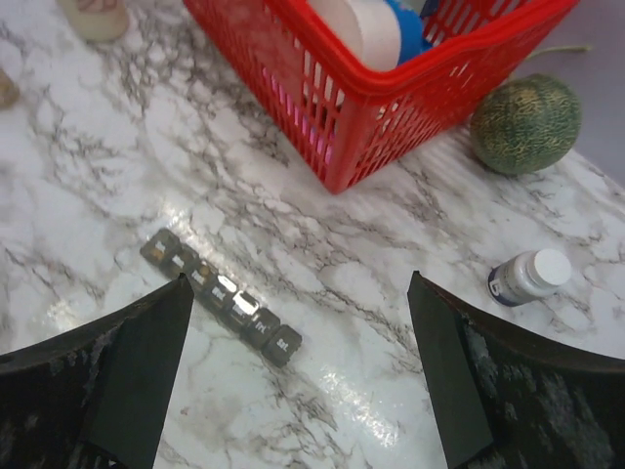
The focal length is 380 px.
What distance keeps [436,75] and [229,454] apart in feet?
1.254

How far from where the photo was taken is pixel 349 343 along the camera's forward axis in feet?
1.378

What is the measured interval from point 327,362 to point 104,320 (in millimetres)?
336

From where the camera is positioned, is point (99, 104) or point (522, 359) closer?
point (522, 359)

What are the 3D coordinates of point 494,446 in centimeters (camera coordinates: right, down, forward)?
(3.9, 4.5, 8.2)

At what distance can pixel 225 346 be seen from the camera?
1.337ft

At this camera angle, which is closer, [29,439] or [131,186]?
[29,439]

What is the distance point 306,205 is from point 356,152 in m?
0.127

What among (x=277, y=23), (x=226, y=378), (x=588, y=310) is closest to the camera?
(x=277, y=23)

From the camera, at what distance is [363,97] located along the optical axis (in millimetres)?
256

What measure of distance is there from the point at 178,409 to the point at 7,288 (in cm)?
22.9

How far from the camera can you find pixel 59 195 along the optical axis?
0.452 meters

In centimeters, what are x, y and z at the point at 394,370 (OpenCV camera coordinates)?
(8.5, 14.5, 41.3)

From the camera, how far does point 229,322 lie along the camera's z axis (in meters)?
0.395

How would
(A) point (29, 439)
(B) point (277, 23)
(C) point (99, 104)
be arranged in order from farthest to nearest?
(C) point (99, 104)
(B) point (277, 23)
(A) point (29, 439)

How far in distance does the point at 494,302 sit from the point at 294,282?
0.238 m

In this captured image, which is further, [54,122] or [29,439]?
[54,122]

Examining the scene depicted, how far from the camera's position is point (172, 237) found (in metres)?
0.422

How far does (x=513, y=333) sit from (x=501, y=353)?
0.57 inches

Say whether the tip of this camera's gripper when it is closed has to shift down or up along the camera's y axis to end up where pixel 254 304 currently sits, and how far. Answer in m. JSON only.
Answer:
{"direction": "down", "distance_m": 0.052}

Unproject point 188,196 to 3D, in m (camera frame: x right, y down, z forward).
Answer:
(-0.153, -0.048, 0.466)

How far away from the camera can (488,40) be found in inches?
10.67

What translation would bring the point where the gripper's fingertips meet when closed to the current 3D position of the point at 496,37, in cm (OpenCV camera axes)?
(13.7, -16.3, 12.5)

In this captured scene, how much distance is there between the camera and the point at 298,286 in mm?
438

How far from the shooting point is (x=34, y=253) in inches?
16.71

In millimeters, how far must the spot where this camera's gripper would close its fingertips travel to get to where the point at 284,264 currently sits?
298

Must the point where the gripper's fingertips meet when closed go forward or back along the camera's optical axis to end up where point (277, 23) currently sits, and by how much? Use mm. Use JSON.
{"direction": "forward", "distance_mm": 171}
